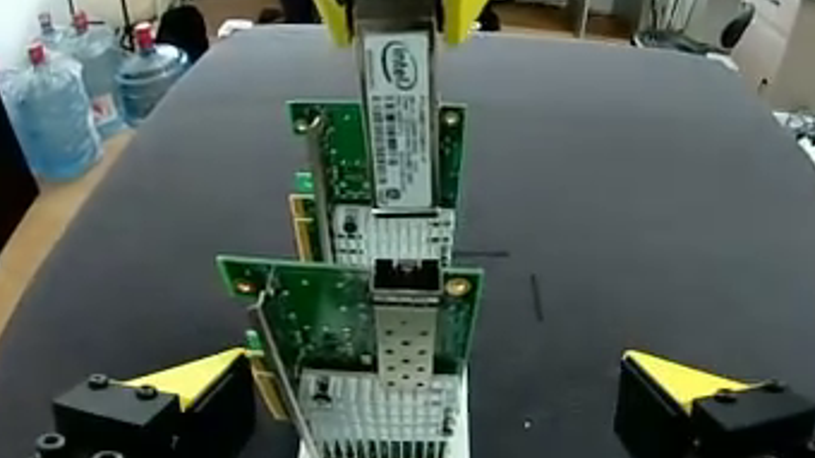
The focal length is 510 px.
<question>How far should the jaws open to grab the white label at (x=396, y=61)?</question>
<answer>15 mm</answer>
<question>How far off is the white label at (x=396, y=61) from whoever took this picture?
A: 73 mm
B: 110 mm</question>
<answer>B</answer>
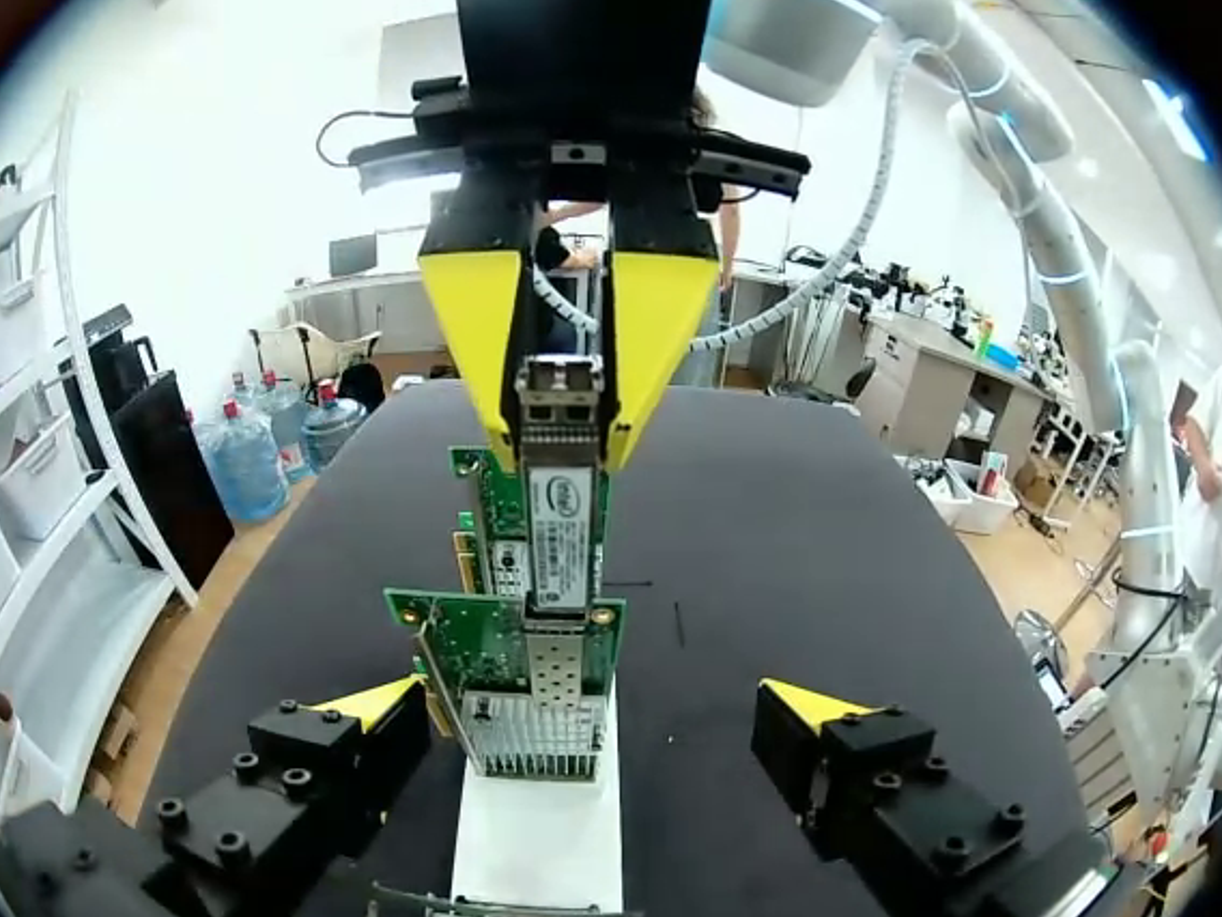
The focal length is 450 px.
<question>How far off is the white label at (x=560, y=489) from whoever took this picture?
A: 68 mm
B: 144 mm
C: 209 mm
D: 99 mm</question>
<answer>D</answer>
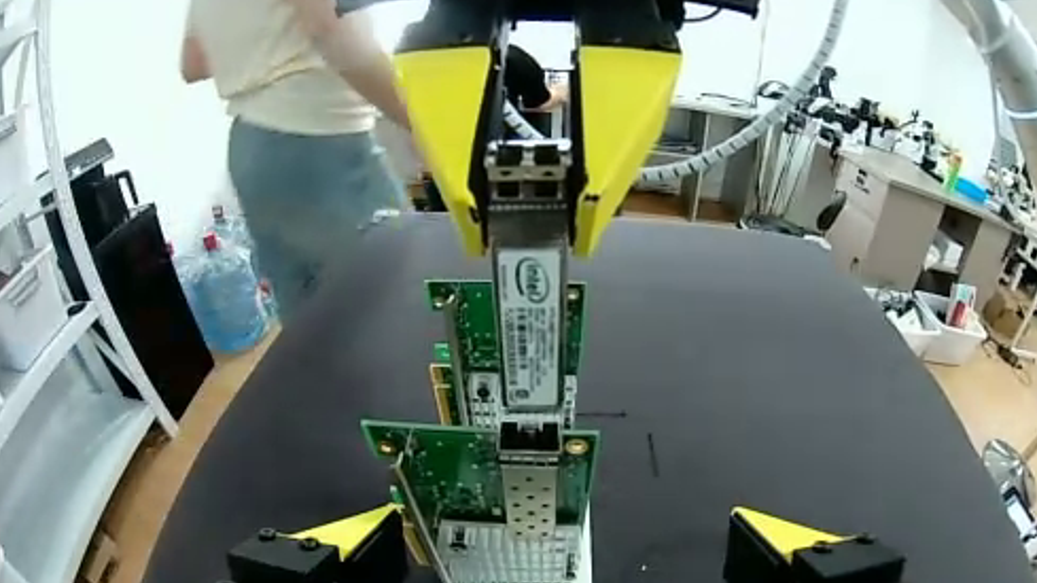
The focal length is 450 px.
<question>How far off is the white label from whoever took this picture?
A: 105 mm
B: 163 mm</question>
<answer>A</answer>
